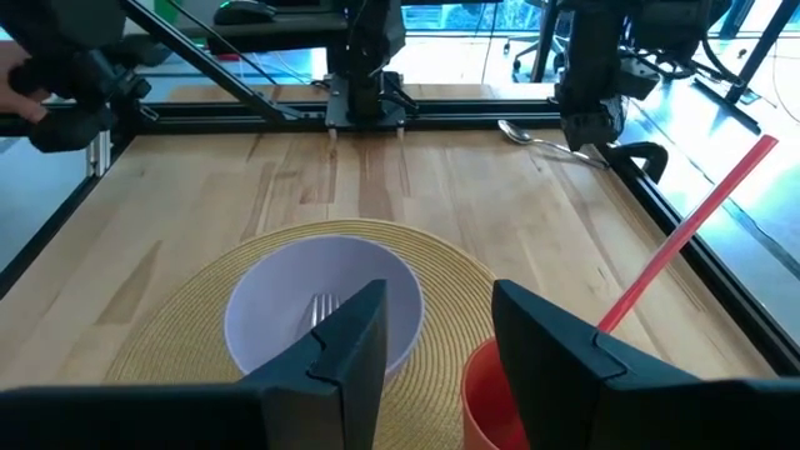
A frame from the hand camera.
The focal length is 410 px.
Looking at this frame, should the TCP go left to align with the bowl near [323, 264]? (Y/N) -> Y
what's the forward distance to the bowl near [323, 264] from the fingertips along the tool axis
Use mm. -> Approximately 230 millimetres.
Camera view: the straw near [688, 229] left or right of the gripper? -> Right!
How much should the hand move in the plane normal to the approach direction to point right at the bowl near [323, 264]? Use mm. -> 86 millimetres left, 104 millimetres down.
